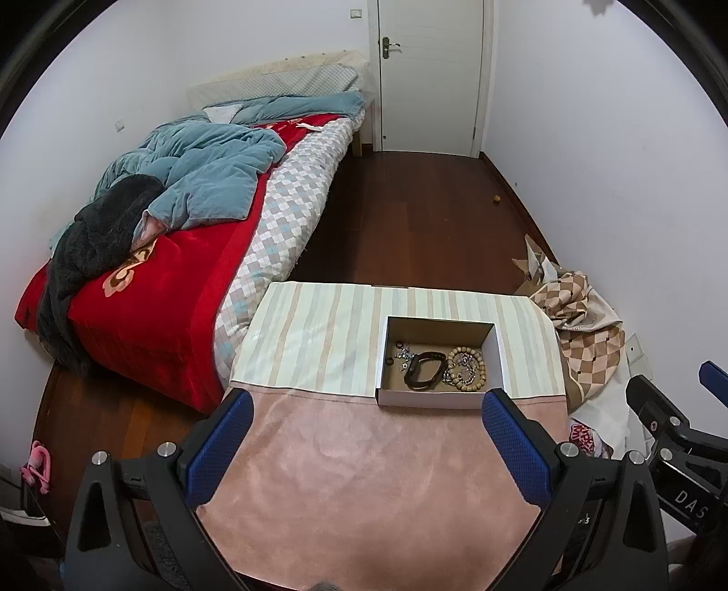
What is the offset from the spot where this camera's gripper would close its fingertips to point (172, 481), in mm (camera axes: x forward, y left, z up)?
(-79, 53, -13)

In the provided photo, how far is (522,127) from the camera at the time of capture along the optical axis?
4.095 feet

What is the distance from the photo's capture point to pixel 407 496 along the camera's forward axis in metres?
0.315

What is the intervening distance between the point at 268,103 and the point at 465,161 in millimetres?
1651

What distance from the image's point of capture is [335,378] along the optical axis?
1.420 ft

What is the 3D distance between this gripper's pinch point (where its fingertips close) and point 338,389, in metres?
0.308

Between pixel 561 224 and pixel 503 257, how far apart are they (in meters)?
0.360

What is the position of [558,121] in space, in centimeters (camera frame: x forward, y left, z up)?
(87.0, -92.7, 90.6)

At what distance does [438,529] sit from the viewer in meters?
0.280

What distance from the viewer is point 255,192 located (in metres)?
0.714

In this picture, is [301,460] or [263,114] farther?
[263,114]

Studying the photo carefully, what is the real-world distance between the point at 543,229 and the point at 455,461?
1.375 m

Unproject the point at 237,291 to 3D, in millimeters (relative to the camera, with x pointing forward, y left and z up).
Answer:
(512, 257, 34)

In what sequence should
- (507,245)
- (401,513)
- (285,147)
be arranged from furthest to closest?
1. (507,245)
2. (285,147)
3. (401,513)

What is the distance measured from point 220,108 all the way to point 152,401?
2085 millimetres

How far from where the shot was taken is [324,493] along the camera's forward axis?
0.321 m

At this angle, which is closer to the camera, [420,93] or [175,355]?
[175,355]

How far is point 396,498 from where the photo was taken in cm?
31.4

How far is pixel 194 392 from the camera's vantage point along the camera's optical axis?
53.0cm

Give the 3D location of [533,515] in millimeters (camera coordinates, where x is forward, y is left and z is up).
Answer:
(269, -246, -305)

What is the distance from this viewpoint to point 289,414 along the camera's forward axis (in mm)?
395

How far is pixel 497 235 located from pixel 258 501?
5.013ft

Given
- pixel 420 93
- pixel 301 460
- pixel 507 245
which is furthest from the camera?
pixel 420 93

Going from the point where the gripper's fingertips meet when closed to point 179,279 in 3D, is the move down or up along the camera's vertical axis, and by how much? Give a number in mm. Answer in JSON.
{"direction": "up", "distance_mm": 99}

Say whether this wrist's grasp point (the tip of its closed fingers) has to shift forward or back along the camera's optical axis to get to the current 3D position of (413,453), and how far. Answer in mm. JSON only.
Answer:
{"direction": "forward", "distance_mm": 224}

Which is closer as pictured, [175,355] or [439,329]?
[439,329]

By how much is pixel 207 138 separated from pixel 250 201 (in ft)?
1.604
